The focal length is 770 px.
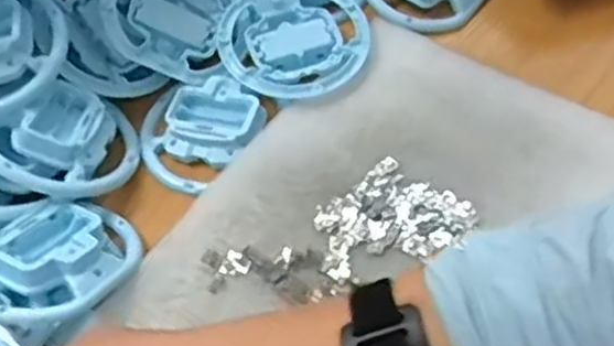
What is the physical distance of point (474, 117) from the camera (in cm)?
50.0

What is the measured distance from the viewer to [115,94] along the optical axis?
0.526m

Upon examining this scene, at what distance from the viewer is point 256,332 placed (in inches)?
13.29

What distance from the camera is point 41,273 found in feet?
1.421

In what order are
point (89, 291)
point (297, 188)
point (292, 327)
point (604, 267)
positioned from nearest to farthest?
point (604, 267) → point (292, 327) → point (89, 291) → point (297, 188)

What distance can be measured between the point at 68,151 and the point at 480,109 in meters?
0.264

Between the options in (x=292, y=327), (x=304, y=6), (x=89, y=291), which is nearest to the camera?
(x=292, y=327)

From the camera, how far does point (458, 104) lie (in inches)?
19.99

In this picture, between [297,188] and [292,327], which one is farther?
[297,188]

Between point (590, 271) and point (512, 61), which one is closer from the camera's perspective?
point (590, 271)

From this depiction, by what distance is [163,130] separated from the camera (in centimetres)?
52.0

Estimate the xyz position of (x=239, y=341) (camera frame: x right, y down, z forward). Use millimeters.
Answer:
(-29, 73, 337)

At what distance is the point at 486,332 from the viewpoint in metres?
0.302

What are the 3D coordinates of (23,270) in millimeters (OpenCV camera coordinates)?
(-155, 53, 430)

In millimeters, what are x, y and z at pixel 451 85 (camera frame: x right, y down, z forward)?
(98, -60, 518)

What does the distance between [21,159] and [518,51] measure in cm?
35.5

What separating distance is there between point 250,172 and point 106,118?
0.346 feet

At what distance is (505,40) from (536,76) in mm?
36

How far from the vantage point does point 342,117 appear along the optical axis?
0.512 m

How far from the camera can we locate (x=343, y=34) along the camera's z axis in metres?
0.549

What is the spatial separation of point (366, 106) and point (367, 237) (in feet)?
0.331

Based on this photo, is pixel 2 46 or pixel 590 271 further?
pixel 2 46

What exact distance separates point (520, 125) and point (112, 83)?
27.4cm
